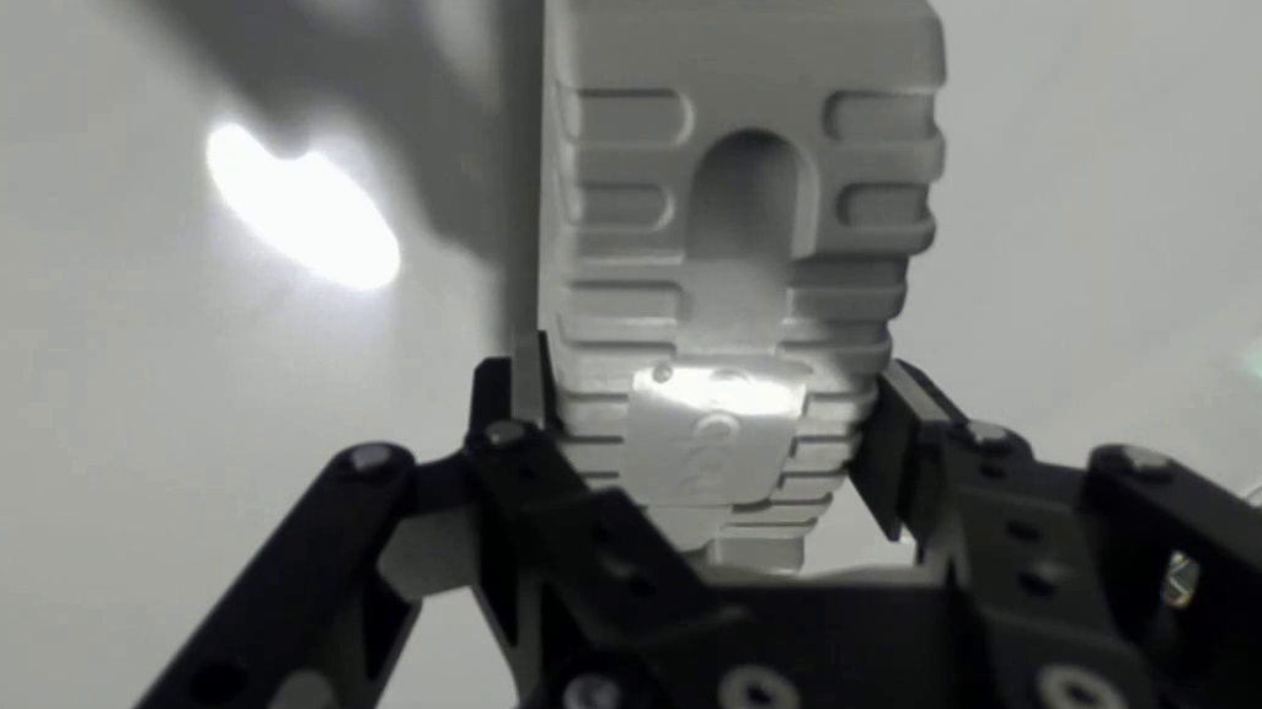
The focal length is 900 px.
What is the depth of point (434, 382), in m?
0.22
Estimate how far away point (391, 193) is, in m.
0.18
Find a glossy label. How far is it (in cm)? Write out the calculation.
Pixel: (720, 454)
Edge pixels: (625, 433), (793, 433)
Size in pixels = 793 − 625 = 168 px
True size ≈ 2.9 cm
Depth = focal length × true size / size in pixels = 900 × 2.9 / 168 = 15.5 cm
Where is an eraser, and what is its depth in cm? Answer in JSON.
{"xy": [736, 230], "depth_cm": 13.6}
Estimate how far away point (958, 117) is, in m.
0.20
